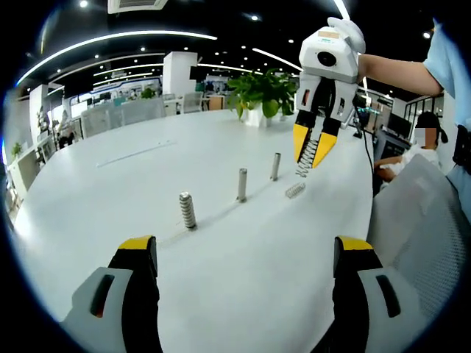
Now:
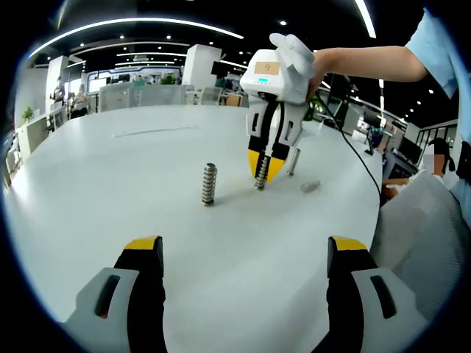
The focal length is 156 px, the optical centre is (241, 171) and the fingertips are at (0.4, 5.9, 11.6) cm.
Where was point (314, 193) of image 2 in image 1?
[300, 196]
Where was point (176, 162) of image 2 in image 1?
[160, 185]
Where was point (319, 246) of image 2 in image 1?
[313, 250]
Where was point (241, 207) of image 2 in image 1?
[224, 225]
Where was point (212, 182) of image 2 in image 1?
[190, 208]
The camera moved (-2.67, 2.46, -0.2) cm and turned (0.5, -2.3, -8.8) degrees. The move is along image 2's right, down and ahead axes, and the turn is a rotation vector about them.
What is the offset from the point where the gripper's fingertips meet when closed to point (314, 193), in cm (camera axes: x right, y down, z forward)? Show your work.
Match in image 1: (300, 196)
Lens distortion: small
With the camera's turn undone = (300, 196) rotated by (-0.5, 2.3, 8.8) degrees = (303, 207)
Disparity in y = 207 - 193 = 14 px
Pixels from centre = 207 - 171 = 36 px
Depth = (focal length * move down - pixels from centre * move ahead) / disparity = (156 * 2.46 - 36 * (-0.2)) / 14 = (383.76 - (-7.2)) / 14 = 390.96 / 14 = 27.9 cm
Right of the camera ~ 14.2 cm
Down from the camera ~ 4.2 cm
Offset = (right, down, depth) - fingertips = (14.2, 4.2, 27.9) - (0.4, 5.9, 11.6) = (13.8, -1.7, 16.3) cm
Between the fingers? no
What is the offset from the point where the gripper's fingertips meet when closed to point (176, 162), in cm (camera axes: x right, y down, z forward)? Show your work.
Match in image 1: (160, 185)
Lens distortion: too large to triangulate
Depth ~ 28.9 cm
Right of the camera ~ -12.8 cm
Down from the camera ~ -1.9 cm
Offset = (right, down, depth) - fingertips = (-12.8, -1.9, 28.9) - (0.4, 5.9, 11.6) = (-13.2, -7.8, 17.3) cm
Between the fingers? no
